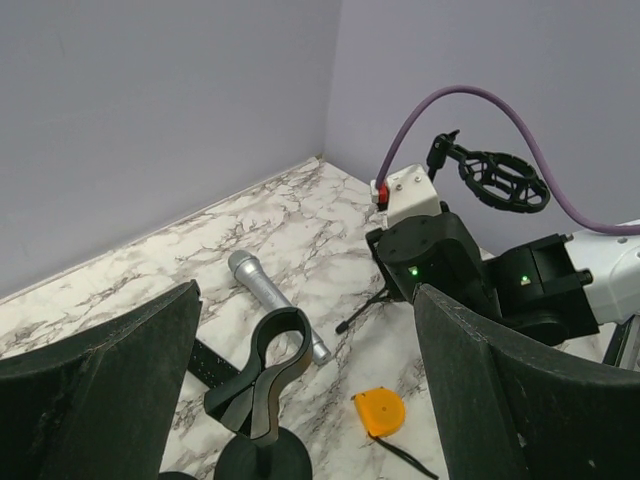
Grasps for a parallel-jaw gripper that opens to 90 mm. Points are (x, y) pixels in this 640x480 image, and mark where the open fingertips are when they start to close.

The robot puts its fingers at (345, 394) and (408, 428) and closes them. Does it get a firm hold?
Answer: Yes

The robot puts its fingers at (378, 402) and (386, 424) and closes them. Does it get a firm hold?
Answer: No

